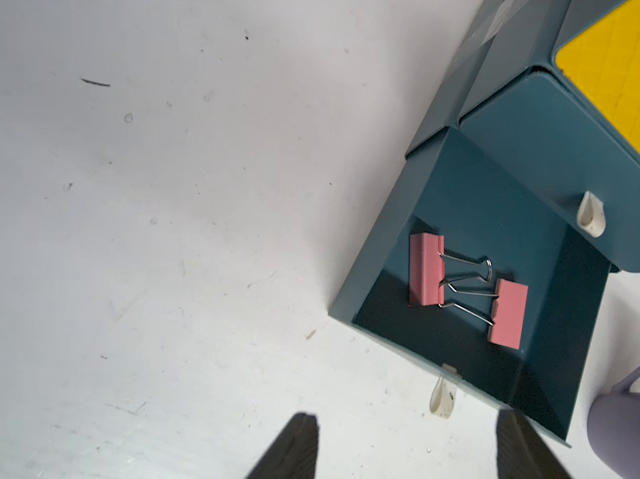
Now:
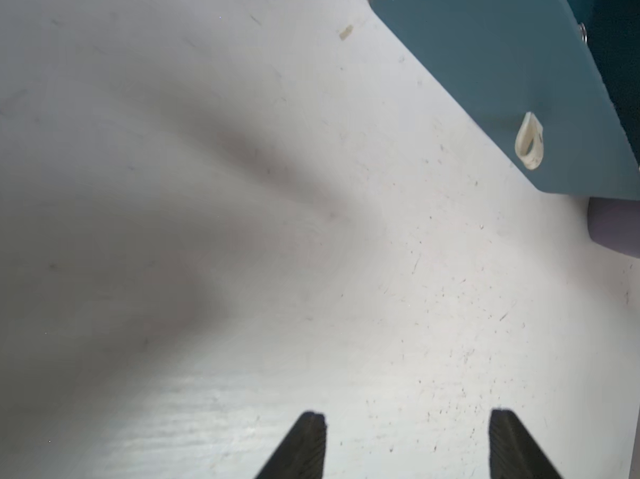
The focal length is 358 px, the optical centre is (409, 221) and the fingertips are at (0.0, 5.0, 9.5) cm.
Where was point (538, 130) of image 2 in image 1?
[450, 389]
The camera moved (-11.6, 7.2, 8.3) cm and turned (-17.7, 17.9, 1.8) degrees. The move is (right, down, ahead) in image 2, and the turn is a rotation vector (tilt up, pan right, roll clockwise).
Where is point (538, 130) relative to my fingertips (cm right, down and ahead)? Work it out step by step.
In image 1: (450, 389)
Lens distortion: small
With the camera's turn undone = (450, 389) rotated by (17.7, -17.9, -1.8) degrees = (341, 269)
Parallax in x = 341 - 538 = -197 px
Pixels from centre = 341 - 409 = -68 px
Depth = (focal length * move right - pixels from centre * move ahead) / parallax = (358 * (-11.6) - (-68) * 8.3) / (-197) = (-4152.8 - (-564.4)) / (-197) = -3588.4 / (-197) = 18.2 cm
Right of the camera ~ 6.6 cm
Down from the camera ~ -4.4 cm
From the fingertips = (right, down, depth) - fingertips = (6.6, -4.4, 18.2) - (0.0, 5.0, 9.5) = (6.6, -9.4, 8.7) cm
Between the fingers? no
